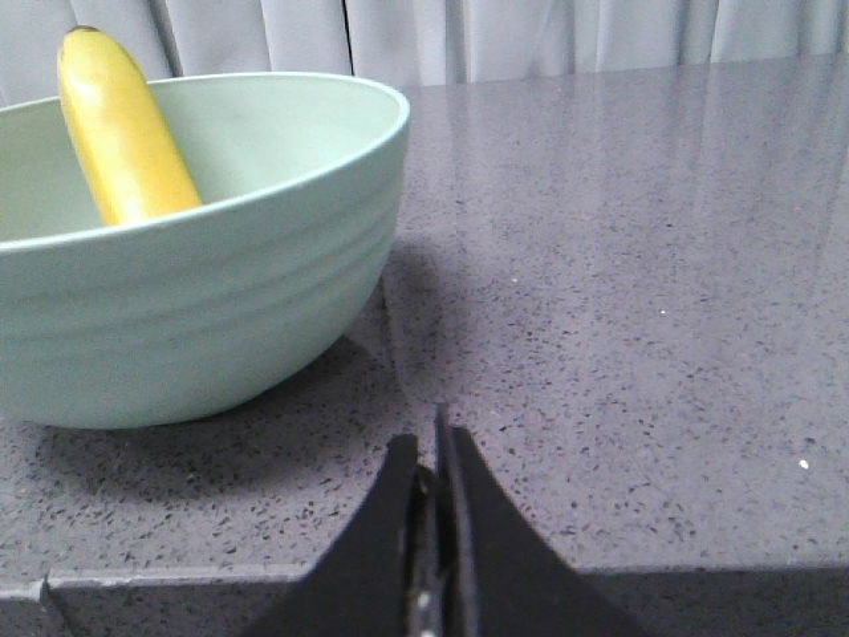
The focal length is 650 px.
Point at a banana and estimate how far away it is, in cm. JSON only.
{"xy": [130, 159], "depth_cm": 26.3}
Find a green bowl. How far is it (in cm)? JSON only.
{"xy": [169, 319], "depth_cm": 17.2}
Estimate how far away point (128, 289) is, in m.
0.162
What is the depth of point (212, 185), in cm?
32.9
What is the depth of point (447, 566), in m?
0.093
